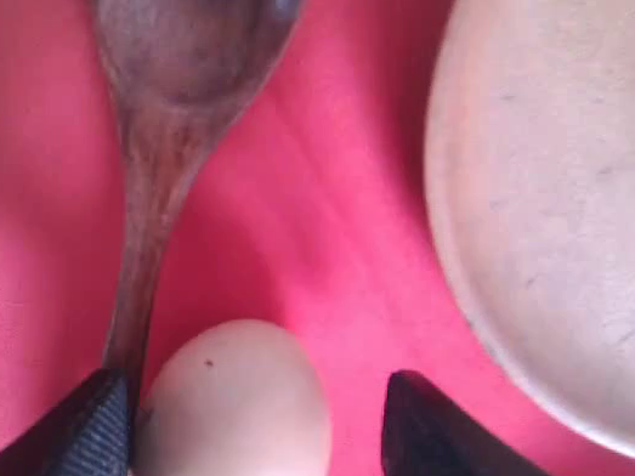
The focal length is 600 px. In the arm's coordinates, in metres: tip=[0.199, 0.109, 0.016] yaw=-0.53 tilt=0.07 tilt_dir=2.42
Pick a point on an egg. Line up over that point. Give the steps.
Egg: pixel (233, 446)
Where the gripper would land: (251, 405)
Error right in the picture ≈ -0.002 m
Error up in the picture ≈ 0.000 m
Picture right, in the arm's axes = (cos(yaw), sin(yaw)) = (cos(-0.53), sin(-0.53)) = (0.863, -0.506)
Picture up, in the arm's axes = (-sin(yaw), cos(yaw)) = (0.506, 0.863)
Move = error right × picture right + error up × picture up = -0.002 × (0.863, -0.506) + 0.000 × (0.506, 0.863) = (-0.002, 0.001) m
Goal = tip + move = (0.199, 0.109) + (-0.002, 0.001) = (0.197, 0.110) m
Distance to move = √((-0.002)² + 0.001²) = 0.002 m
Lined up to begin with (within 0.02 m)? 0.002 < 0.02, so yes
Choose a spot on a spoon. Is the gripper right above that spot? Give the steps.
Spoon: pixel (160, 162)
Where the gripper would land: (251, 405)
Error right in the picture ≈ -0.020 m
Error up in the picture ≈ 0.045 m
Picture right, in the arm's axes = (cos(yaw), sin(yaw)) = (cos(-0.53), sin(-0.53)) = (0.863, -0.506)
Picture up, in the arm's axes = (-sin(yaw), cos(yaw)) = (0.506, 0.863)
Move = error right × picture right + error up × picture up = -0.020 × (0.863, -0.506) + 0.045 × (0.506, 0.863) = (0.006, 0.049) m
Goal = tip + move = (0.199, 0.109) + (0.006, 0.049) = (0.205, 0.158) m
Distance to move = √(0.006² + 0.049²) = 0.049 m
Lined up (within 0.02 m)? 0.049 ≥ 0.02, so no
